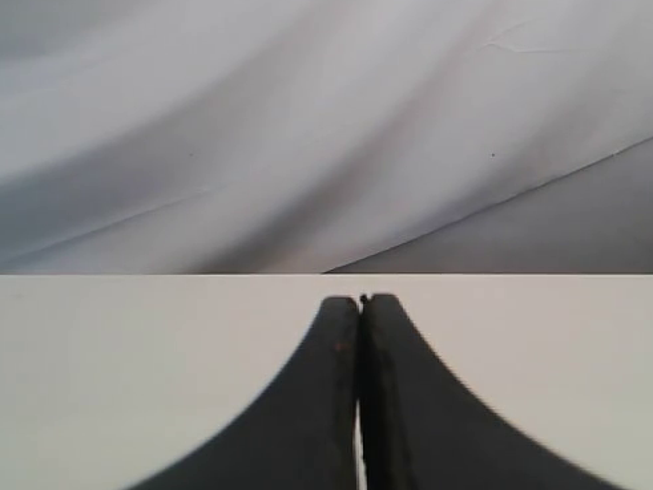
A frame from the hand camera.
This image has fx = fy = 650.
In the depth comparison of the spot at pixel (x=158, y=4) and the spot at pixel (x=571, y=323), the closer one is the spot at pixel (x=571, y=323).
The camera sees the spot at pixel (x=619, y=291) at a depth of 661 mm.
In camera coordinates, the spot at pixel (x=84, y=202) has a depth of 948 mm.
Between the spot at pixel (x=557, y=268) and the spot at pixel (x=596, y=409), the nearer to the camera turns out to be the spot at pixel (x=596, y=409).
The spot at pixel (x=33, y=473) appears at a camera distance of 456 mm.
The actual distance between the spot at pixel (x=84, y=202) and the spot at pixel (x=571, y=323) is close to 677 mm.
